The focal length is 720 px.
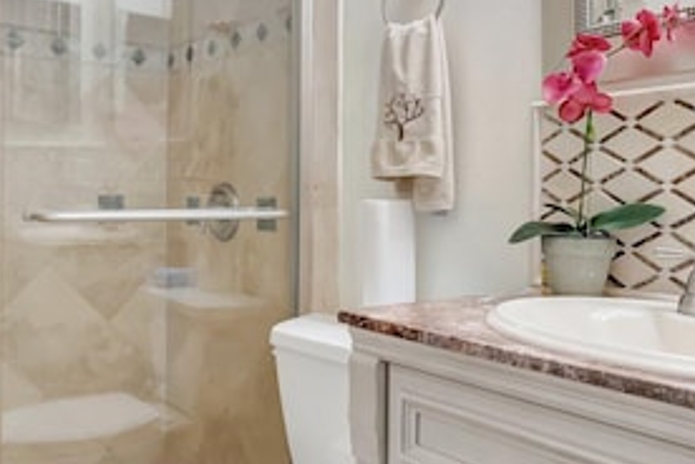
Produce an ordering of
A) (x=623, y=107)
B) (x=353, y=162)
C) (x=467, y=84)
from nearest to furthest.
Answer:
(x=623, y=107) → (x=467, y=84) → (x=353, y=162)

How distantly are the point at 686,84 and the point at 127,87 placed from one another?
1198 millimetres

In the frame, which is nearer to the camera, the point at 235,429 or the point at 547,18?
the point at 547,18

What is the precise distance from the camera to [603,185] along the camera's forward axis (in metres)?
1.27

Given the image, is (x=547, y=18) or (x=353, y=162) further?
(x=353, y=162)

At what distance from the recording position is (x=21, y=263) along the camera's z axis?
4.96 ft

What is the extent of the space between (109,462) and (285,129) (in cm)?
92

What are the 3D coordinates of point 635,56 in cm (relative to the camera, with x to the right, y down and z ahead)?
(47, -29, 122)

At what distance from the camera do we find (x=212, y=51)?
184cm

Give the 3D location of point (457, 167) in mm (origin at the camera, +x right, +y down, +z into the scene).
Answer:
(216, -134, 1486)

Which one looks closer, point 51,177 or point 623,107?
point 623,107

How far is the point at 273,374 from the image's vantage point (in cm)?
183

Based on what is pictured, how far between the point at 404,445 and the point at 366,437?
61 millimetres

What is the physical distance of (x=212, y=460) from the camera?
184cm

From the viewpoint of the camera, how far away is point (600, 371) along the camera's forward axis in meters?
0.72

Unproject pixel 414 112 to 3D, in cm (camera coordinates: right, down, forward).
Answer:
(13, -24, 145)

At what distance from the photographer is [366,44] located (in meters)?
1.68

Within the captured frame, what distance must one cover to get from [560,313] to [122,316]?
1081 millimetres

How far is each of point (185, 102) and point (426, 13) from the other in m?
0.66

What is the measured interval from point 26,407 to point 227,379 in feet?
1.64

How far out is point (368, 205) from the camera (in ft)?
4.78

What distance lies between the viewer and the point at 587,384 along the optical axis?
0.74 metres

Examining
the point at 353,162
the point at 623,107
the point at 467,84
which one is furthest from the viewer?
the point at 353,162
